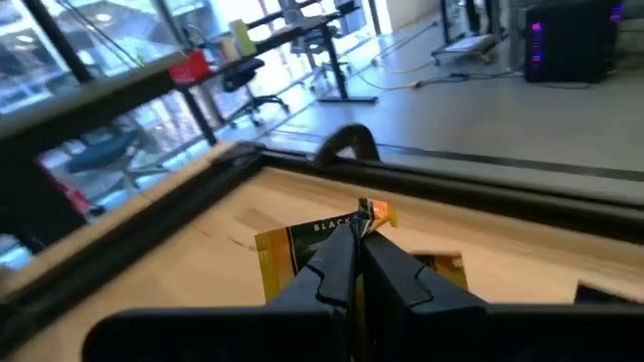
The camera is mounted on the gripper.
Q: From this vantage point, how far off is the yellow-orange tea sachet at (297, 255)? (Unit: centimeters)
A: 11.3 centimeters
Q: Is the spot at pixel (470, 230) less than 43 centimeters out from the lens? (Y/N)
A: Y
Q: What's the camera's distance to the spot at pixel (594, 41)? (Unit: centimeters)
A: 200.9 centimeters
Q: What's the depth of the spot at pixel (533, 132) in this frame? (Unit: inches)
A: 75.9 inches
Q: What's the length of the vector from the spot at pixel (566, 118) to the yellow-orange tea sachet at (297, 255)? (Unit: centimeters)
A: 238.1 centimeters
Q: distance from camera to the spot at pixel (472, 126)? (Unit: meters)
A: 2.181 meters
